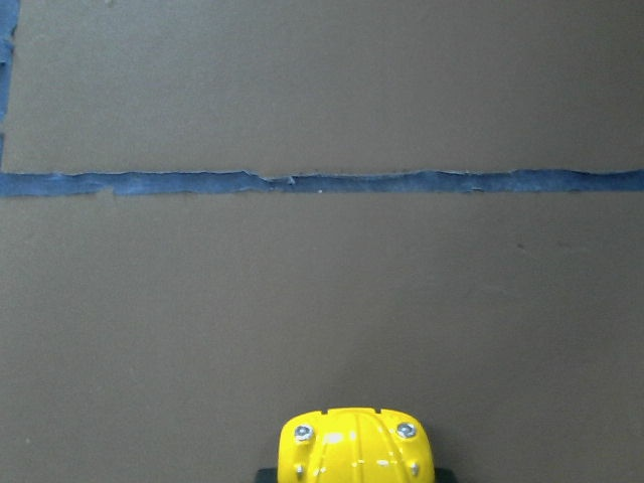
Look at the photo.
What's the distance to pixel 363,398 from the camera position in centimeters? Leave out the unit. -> 16.8
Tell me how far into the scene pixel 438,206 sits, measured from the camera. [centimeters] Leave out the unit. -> 18.5
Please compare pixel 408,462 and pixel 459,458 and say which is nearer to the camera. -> pixel 408,462
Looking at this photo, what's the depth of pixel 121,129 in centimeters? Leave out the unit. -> 18.3
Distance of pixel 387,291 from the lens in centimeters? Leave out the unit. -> 17.6
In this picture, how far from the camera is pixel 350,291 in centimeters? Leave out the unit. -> 17.5
